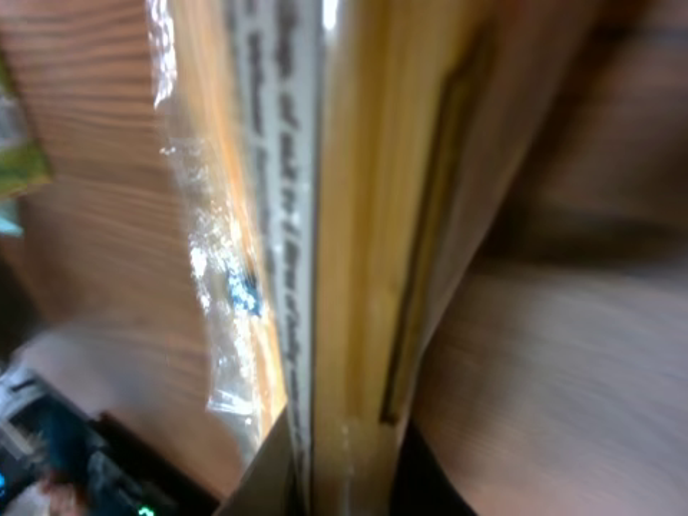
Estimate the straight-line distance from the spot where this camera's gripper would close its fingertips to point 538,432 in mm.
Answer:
55

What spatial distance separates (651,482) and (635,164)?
0.250 ft

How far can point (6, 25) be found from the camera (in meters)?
0.17

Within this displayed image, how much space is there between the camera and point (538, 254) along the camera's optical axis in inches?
3.63

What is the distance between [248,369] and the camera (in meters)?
0.20

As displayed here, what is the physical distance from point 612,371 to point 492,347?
0.085 ft

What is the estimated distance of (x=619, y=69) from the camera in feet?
0.22

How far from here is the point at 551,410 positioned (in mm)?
111

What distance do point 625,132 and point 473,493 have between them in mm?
122

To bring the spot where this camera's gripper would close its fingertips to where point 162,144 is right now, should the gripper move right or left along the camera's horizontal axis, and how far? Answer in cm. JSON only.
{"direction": "left", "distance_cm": 6.0}

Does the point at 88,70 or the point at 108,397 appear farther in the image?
the point at 108,397

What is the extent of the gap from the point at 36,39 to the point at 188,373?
16.6 centimetres

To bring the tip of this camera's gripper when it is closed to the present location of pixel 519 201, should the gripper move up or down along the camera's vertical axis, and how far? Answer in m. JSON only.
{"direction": "up", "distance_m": 0.045}

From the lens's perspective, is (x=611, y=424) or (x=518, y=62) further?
(x=611, y=424)

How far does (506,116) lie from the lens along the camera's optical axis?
7.4 cm

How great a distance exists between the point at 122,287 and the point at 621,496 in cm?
23.0

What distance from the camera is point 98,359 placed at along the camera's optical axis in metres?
0.35

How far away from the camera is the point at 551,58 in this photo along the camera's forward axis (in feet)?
0.23

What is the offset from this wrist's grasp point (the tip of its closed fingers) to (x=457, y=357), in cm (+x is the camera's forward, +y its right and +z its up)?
(2.6, 3.0, 0.9)

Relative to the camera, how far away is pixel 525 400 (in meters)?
0.12

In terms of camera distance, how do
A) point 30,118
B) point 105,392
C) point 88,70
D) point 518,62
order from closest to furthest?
point 518,62 < point 88,70 < point 30,118 < point 105,392

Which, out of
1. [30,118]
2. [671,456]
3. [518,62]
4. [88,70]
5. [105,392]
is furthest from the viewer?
[105,392]

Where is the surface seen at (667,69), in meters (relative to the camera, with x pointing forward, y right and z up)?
(0.065, 0.046, 0.027)

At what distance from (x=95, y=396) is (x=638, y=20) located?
0.49m

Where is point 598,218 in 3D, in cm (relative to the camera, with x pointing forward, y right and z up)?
(8.1, 4.5, 0.7)

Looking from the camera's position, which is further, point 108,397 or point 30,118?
point 108,397

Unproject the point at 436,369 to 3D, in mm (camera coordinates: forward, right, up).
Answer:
(128, 25, -31)
